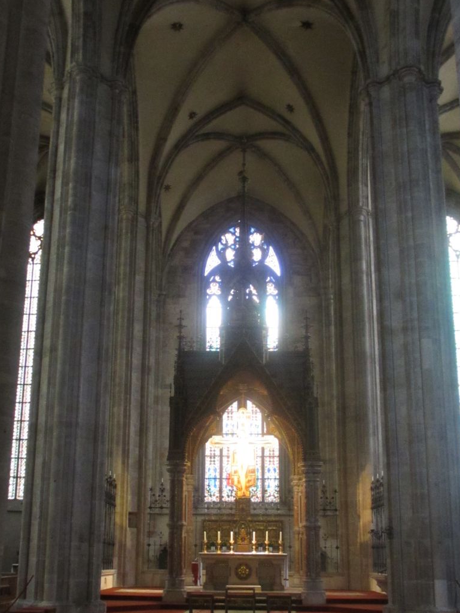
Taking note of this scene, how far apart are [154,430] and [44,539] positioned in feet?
50.4

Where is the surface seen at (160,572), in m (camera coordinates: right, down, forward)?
(-2.17, 8.31, 22.60)

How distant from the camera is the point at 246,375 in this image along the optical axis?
19551 mm

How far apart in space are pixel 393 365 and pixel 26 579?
8324 millimetres

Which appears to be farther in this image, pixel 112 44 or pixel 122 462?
pixel 122 462

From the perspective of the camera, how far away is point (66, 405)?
14.1 m

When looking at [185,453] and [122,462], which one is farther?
[122,462]

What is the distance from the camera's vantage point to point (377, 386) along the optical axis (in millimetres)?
23687

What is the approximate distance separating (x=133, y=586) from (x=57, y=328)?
11002 mm

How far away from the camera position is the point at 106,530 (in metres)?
19.4

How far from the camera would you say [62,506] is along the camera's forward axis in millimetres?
13638

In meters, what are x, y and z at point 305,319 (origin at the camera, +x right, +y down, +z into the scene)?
(2.19, 0.37, 21.41)

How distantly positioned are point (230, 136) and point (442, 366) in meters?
16.3

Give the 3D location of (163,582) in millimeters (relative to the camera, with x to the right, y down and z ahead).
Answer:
(-2083, 8606, 22473)

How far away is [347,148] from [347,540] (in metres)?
12.6

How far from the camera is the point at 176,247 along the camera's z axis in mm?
31833

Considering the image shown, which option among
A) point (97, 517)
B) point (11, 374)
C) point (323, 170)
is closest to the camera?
point (11, 374)

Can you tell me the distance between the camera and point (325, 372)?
28.8m

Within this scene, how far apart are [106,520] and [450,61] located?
16155 mm

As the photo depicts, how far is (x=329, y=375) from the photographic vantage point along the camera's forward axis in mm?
28419

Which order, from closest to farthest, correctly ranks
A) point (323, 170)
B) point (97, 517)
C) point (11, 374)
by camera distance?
1. point (11, 374)
2. point (97, 517)
3. point (323, 170)

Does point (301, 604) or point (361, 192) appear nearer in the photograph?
point (301, 604)

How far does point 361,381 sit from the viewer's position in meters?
23.5
